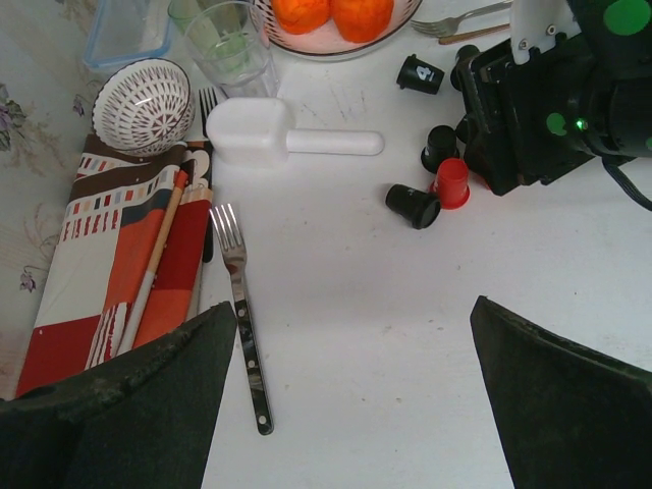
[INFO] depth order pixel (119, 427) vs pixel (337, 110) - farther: pixel (337, 110)
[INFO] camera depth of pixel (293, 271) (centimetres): 38.0
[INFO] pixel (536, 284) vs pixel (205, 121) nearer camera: pixel (536, 284)
